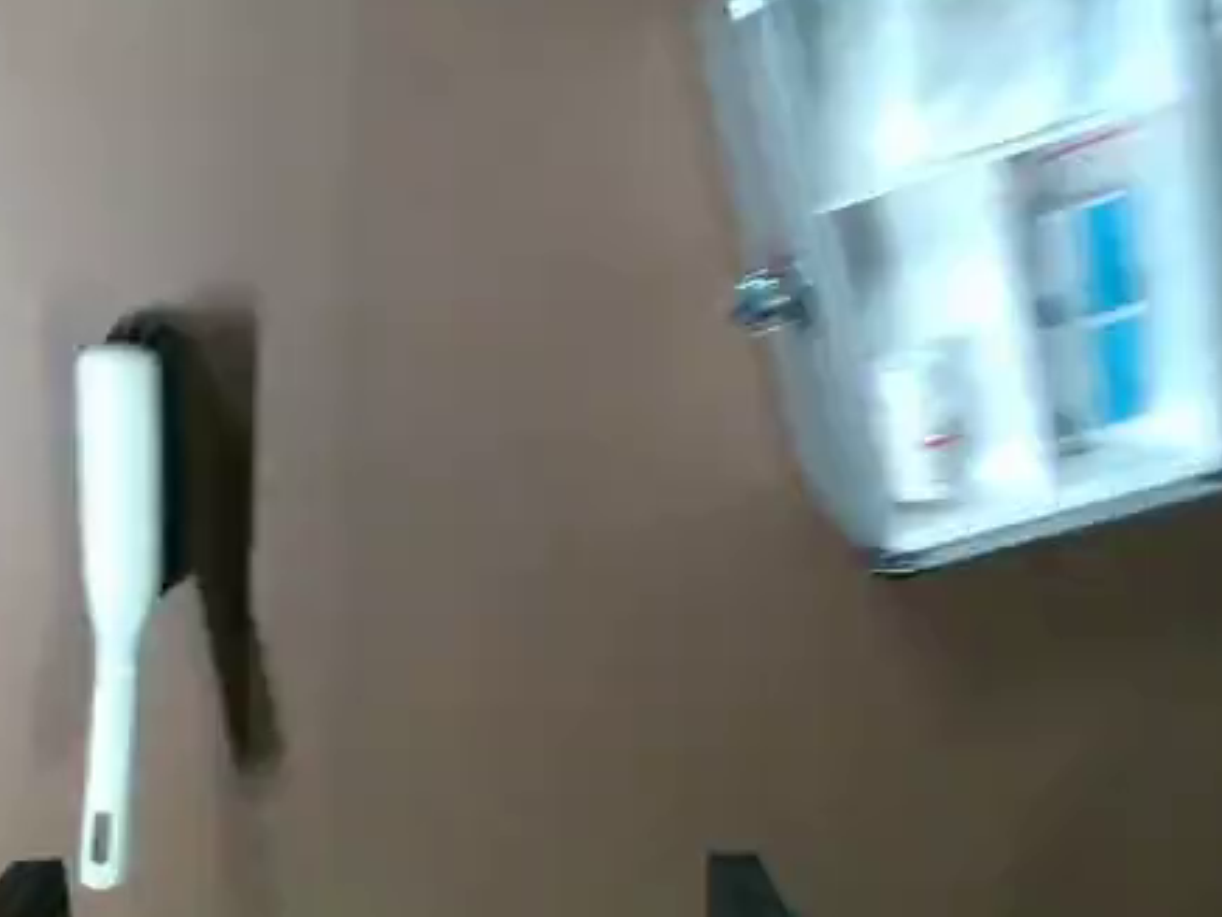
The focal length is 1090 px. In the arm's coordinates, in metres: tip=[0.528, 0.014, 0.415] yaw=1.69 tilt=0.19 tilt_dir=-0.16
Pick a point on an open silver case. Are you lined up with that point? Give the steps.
Open silver case: at (1015, 343)
Where the gripper would land: (484, 357)
Error right in the picture ≈ 0.221 m
Error up in the picture ≈ 0.022 m
Picture right, in the arm's axes = (cos(yaw), sin(yaw)) = (cos(1.69), sin(1.69)) = (-0.119, 0.993)
Picture up, in the arm's axes = (-sin(yaw), cos(yaw)) = (-0.993, -0.119)
Move = error right * picture right + error up * picture up = 0.221 * (-0.119, 0.993) + 0.022 * (-0.993, -0.119) = (-0.048, 0.217) m
Goal = tip + move = (0.528, 0.014) + (-0.048, 0.217) = (0.480, 0.231) m
Length of the move = sqrt((-0.048)^2 + 0.217^2) = 0.222 m
Lined up (within 0.02 m)? 0.222 >= 0.02, so no
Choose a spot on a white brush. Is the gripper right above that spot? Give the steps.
White brush: at (113, 593)
Where the gripper would land: (484, 357)
Error right in the picture ≈ -0.186 m
Error up in the picture ≈ -0.112 m
Picture right, in the arm's axes = (cos(yaw), sin(yaw)) = (cos(1.69), sin(1.69)) = (-0.119, 0.993)
Picture up, in the arm's axes = (-sin(yaw), cos(yaw)) = (-0.993, -0.119)
Move = error right * picture right + error up * picture up = -0.186 * (-0.119, 0.993) + (-0.112) * (-0.993, -0.119) = (0.133, -0.171) m
Goal = tip + move = (0.528, 0.014) + (0.133, -0.171) = (0.661, -0.157) m
Length of the move = sqrt(0.133^2 + (-0.171)^2) = 0.217 m
Lined up (within 0.02 m)? 0.217 >= 0.02, so no
